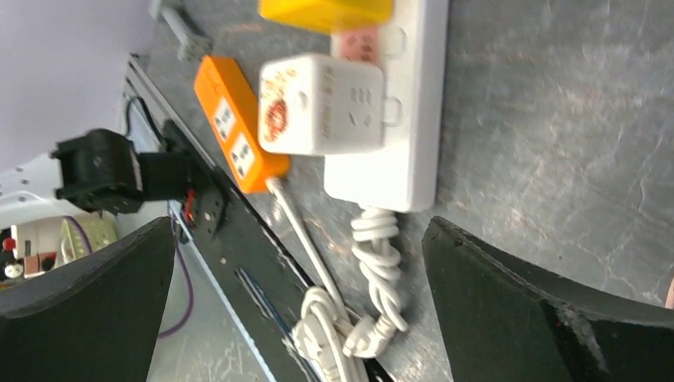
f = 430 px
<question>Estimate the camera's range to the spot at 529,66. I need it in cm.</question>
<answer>roughly 23.8 centimeters</answer>
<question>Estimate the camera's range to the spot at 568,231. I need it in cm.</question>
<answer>roughly 23.0 centimeters</answer>
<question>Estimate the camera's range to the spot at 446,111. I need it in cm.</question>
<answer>roughly 27.6 centimeters</answer>
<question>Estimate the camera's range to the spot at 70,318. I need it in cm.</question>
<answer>roughly 7.8 centimeters</answer>
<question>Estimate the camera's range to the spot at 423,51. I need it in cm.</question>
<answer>roughly 25.5 centimeters</answer>
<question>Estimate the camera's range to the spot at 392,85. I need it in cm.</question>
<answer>roughly 26.7 centimeters</answer>
